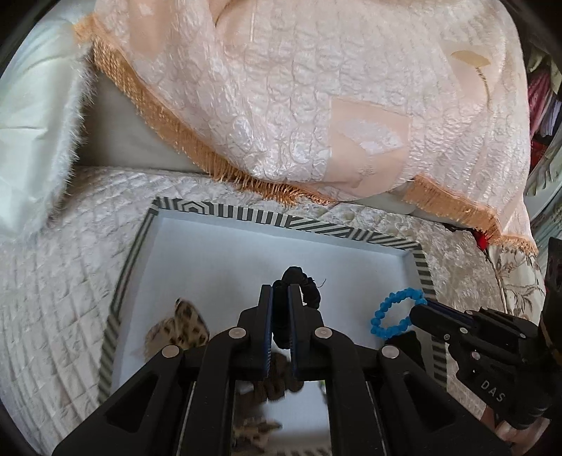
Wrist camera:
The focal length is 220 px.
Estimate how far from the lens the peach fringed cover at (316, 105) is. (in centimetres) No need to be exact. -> 20 cm.
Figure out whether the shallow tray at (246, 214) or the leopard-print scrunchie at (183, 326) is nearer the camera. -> The leopard-print scrunchie.
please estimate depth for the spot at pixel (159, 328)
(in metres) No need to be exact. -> 0.14 m.
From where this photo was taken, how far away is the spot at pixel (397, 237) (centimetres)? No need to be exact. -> 24 cm.
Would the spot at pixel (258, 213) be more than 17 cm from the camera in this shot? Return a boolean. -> True
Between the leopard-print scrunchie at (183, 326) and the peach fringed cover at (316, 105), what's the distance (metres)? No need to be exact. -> 0.24 m.
